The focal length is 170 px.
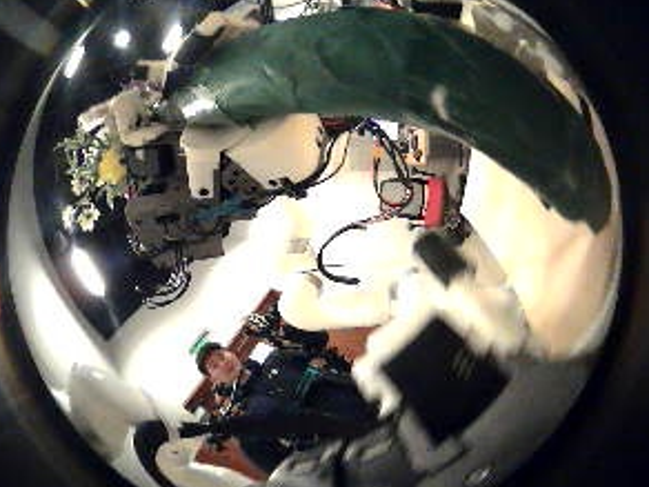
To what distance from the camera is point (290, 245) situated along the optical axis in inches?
16.27

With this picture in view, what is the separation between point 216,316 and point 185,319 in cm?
40.1

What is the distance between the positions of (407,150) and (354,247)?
54.08 inches

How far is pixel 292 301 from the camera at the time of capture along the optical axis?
1.326 ft

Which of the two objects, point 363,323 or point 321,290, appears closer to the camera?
point 363,323

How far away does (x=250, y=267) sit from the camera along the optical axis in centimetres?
229.8

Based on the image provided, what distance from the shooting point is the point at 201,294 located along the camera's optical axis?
5.916 feet

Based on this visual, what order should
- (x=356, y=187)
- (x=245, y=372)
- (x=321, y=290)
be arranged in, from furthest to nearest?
1. (x=356, y=187)
2. (x=245, y=372)
3. (x=321, y=290)

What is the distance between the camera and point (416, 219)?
1.76 m

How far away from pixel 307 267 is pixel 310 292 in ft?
0.23

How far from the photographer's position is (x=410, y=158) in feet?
4.90

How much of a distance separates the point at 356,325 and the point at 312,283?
0.539 feet

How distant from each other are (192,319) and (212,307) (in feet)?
0.92

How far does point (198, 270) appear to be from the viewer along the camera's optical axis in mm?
2088

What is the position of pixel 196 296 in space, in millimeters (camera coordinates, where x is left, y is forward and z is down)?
(1619, 1763, 708)

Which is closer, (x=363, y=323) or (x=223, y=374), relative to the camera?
(x=363, y=323)

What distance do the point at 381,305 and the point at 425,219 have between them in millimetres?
1686

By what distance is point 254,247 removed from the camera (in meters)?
2.60

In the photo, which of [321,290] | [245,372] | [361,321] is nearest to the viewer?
[361,321]

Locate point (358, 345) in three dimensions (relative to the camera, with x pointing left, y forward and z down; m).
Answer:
(-0.346, 1.508, 1.007)

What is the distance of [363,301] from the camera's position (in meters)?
0.39

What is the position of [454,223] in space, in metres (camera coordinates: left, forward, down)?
(-1.479, 1.628, -0.207)

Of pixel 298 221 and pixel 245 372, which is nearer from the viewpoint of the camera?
pixel 298 221
